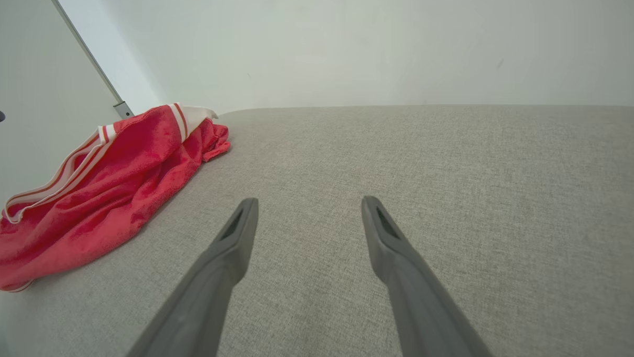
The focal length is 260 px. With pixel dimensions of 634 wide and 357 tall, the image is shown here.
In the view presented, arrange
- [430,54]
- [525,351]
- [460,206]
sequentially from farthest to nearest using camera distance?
1. [430,54]
2. [460,206]
3. [525,351]

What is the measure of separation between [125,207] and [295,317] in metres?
0.249

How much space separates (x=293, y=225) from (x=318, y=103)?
0.503 m

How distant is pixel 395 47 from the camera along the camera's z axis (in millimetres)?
502

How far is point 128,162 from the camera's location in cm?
29.6

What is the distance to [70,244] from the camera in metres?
0.249

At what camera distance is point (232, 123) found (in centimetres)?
47.2

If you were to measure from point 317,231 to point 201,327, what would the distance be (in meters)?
0.135

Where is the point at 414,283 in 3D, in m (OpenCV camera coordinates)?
(0.027, 0.029, 0.070)

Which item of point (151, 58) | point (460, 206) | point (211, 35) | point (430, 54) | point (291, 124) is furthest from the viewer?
point (151, 58)

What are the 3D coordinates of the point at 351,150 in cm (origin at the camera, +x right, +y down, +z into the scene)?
(3.6, -2.9, 27.2)

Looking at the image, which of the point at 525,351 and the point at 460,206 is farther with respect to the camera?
the point at 460,206

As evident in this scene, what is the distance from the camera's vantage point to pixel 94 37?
866mm

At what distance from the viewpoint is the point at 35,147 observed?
30.36 inches

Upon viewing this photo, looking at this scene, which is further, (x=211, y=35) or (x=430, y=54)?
(x=211, y=35)

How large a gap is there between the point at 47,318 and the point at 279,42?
618mm

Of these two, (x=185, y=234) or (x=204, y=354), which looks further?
(x=185, y=234)

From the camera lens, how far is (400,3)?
458 millimetres

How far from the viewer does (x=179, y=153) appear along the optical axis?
320 mm

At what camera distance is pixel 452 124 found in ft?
0.874

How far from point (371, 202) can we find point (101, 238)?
0.284 metres

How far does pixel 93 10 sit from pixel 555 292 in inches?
50.17

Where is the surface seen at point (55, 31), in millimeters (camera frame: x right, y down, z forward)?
(-814, -460, 797)
